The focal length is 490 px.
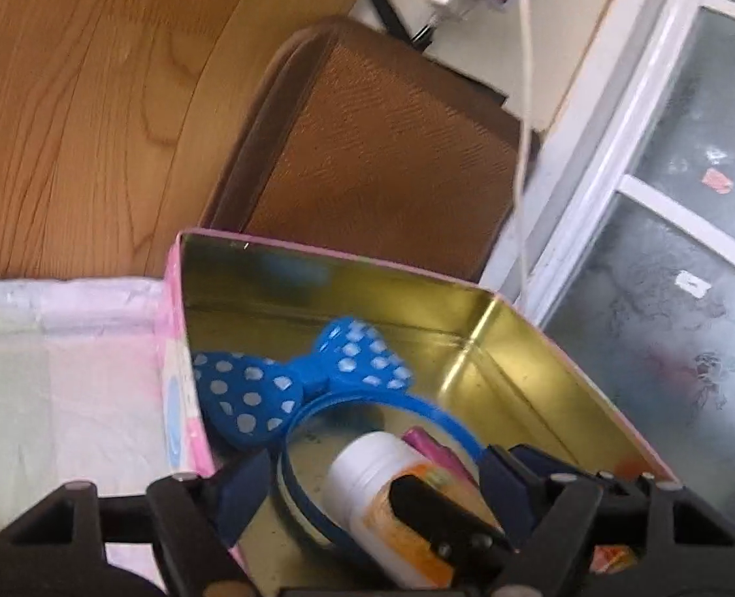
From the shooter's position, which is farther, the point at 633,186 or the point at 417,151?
the point at 633,186

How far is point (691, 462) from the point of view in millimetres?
429

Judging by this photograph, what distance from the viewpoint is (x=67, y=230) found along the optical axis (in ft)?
1.03

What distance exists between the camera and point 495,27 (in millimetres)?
435

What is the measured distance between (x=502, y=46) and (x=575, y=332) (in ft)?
1.13

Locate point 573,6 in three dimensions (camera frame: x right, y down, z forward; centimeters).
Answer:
(24.5, -36.1, 47.5)

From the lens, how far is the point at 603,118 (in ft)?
1.69

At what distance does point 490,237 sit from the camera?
0.59 meters

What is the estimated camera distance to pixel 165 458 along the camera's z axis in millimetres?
228

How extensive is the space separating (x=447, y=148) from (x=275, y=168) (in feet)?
0.58

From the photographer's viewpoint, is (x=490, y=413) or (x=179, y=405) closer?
(x=179, y=405)

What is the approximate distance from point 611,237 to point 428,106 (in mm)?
278

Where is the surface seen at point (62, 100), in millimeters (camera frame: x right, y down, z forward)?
(-203, -138, 260)

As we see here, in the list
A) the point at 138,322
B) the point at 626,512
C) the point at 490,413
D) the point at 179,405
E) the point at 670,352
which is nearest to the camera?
the point at 626,512

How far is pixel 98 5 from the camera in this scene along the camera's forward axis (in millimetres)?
233

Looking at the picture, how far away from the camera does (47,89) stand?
0.816 feet

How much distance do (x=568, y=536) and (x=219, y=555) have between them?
59mm

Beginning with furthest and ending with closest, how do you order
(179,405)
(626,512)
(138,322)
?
1. (138,322)
2. (179,405)
3. (626,512)

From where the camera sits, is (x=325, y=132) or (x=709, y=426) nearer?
(x=325, y=132)

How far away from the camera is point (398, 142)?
16.52 inches

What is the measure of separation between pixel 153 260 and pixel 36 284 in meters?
0.10

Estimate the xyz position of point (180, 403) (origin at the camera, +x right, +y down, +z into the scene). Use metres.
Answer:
(-0.082, 0.045, 0.199)

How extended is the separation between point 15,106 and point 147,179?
121 mm
